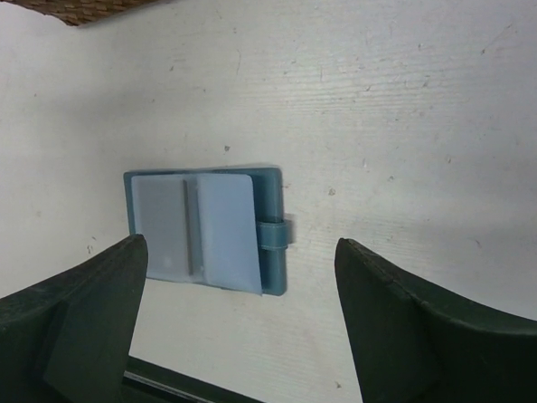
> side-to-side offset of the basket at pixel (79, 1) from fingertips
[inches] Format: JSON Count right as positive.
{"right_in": -5.3}
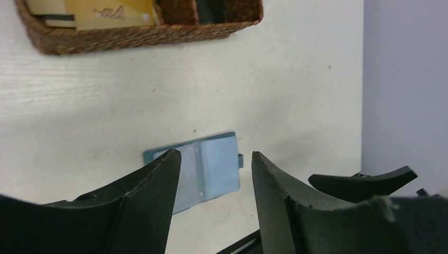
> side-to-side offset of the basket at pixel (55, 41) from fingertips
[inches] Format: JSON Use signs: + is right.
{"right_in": -5.6}
